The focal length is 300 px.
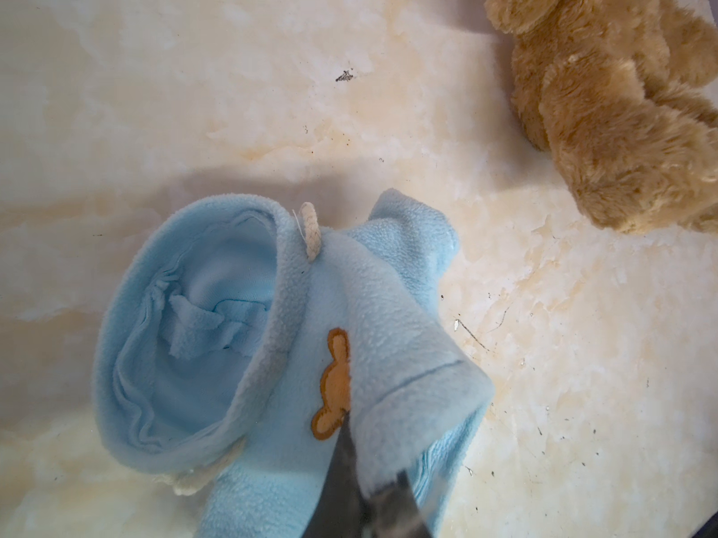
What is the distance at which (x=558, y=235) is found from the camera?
25.7 centimetres

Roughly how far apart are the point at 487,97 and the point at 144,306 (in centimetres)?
27.4

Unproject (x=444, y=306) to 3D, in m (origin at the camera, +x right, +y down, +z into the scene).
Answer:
(0.060, 0.024, 0.212)

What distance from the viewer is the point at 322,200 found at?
190 mm

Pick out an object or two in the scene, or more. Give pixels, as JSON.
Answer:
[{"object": "shirt", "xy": [393, 303]}, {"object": "white braided cord", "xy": [311, 234]}]

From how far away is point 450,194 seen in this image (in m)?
0.223

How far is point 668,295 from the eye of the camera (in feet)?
0.984

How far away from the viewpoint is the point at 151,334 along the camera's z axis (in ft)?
0.443

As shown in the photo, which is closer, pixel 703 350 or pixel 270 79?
pixel 270 79

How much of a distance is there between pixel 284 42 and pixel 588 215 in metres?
0.212

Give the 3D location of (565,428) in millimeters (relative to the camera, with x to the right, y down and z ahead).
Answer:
(162, 117, 239)

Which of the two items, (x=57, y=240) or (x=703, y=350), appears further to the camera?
(x=703, y=350)

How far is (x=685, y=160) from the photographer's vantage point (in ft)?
0.438

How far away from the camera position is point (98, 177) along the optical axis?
153 millimetres

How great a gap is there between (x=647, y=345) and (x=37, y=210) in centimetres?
45.5

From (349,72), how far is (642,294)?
0.328 metres

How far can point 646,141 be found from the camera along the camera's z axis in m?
0.140
